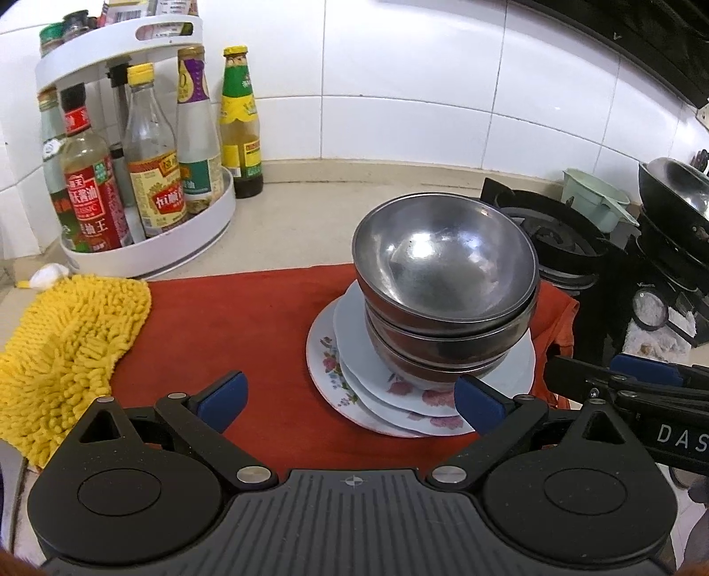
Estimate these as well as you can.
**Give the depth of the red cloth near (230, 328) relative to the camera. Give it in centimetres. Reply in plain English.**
In camera coordinates, the red cloth near (230, 328) has a depth of 25 centimeters.

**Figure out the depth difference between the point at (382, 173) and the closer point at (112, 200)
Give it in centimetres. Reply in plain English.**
Taking the point at (112, 200) as the reference, the point at (382, 173) is farther away by 27 centimeters.

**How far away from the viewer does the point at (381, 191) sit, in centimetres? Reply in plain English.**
The distance from the camera to the point at (381, 191) is 53 centimeters.

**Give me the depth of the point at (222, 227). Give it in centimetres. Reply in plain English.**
Relative to the camera, the point at (222, 227) sits at a depth of 40 centimeters.

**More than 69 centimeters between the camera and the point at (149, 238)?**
nope

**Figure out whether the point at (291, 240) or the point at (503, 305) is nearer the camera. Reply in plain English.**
When the point at (503, 305) and the point at (291, 240) are compared by distance to the camera, the closer is the point at (503, 305).

